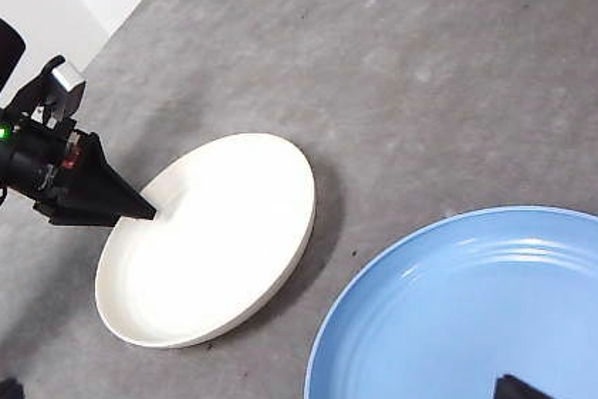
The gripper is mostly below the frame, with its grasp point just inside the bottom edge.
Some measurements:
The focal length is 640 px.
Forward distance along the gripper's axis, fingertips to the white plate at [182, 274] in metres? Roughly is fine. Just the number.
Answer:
0.36
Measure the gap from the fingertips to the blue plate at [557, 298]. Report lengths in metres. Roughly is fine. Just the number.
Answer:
0.27
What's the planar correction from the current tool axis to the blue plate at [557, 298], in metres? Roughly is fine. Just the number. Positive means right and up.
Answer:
(0.16, -0.08)
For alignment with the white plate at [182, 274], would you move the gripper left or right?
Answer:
left
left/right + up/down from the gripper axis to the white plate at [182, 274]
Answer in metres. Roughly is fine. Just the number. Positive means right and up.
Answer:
(-0.06, -0.13)
